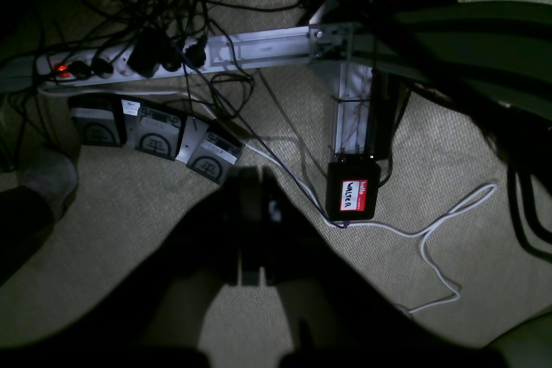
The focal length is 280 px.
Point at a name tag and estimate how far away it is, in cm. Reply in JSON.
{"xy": [353, 196], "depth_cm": 56.1}
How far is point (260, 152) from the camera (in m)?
0.61
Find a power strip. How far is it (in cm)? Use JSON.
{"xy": [118, 66], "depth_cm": 45.8}
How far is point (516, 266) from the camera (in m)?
0.75
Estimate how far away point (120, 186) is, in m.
0.67
